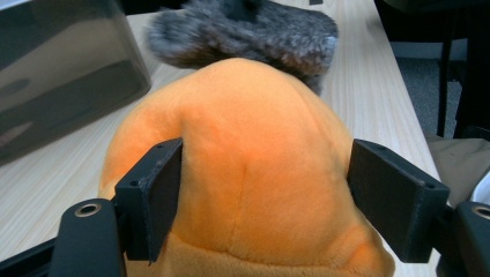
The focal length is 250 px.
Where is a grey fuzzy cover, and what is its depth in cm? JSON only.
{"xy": [288, 39], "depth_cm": 13.2}
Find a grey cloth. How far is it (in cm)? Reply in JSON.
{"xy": [460, 155], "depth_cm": 27.8}
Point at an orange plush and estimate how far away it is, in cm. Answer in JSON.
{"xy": [269, 222], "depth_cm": 7.8}
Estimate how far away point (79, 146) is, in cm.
25.0
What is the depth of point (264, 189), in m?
0.08
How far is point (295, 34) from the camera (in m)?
0.13
